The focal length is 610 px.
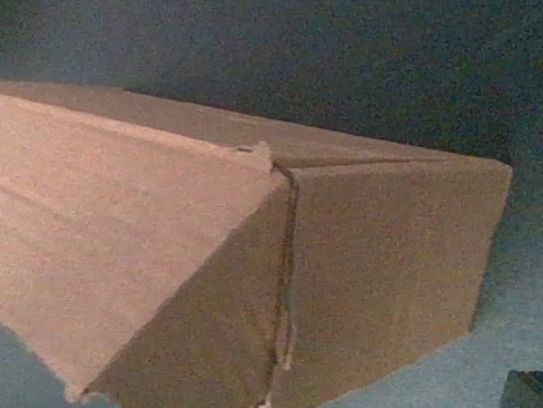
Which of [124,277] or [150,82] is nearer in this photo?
[124,277]

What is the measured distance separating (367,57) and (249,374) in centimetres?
12.3

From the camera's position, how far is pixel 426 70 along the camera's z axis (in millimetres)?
184

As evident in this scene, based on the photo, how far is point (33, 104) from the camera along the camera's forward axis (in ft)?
0.532

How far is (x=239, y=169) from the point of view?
10.9cm

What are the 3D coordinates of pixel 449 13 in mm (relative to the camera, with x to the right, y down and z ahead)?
(51, -55, 178)

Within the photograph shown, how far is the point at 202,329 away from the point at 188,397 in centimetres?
1.2

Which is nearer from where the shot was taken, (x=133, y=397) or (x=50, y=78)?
(x=133, y=397)

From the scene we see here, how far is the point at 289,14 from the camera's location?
21.6cm

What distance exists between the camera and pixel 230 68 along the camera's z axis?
237 mm

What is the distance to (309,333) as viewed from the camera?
11.7cm

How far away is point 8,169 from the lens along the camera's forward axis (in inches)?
5.46

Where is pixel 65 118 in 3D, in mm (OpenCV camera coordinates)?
(-52, -22, 149)

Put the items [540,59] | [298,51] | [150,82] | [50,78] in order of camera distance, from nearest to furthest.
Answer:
1. [540,59]
2. [298,51]
3. [150,82]
4. [50,78]

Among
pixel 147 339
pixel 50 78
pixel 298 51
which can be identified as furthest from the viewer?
pixel 50 78

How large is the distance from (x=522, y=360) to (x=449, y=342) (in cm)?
2.0

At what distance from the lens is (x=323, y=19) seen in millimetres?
207

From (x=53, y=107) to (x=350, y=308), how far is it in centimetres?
9.2

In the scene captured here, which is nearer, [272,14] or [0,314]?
[0,314]

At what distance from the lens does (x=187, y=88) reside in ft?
0.834

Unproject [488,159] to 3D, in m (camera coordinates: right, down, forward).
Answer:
(0.058, -0.012, 0.169)

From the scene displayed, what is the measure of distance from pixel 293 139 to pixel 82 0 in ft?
0.677

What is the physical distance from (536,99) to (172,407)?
0.411ft
